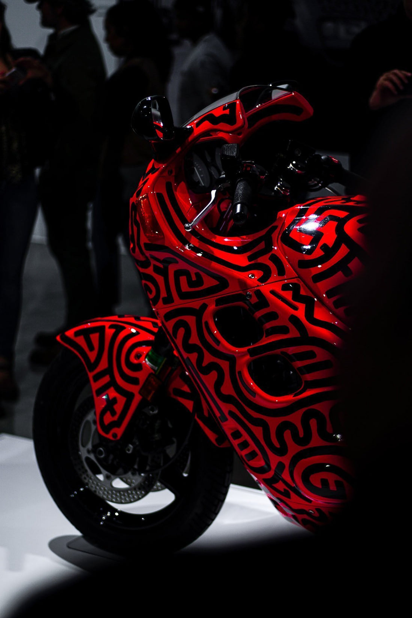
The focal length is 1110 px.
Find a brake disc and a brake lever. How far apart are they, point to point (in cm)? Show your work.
Brake disc: pixel (97, 467), depth: about 314.6 cm
Brake lever: pixel (202, 212), depth: about 261.7 cm
Gap in the image plane: about 74.1 cm
Depth gap = 314.6 - 261.7 = 52.9 cm
Distance = sqrt(gap in the image plane^2 + depth gap^2) = sqrt(74.1^2 + 52.9^2) = 91.0 cm
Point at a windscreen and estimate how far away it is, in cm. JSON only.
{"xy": [246, 98], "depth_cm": 263.1}
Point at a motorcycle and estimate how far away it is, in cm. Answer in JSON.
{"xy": [214, 336], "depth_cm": 271.9}
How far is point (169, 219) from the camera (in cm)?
275.3
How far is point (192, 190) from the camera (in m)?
2.80
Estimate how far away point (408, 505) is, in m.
1.82
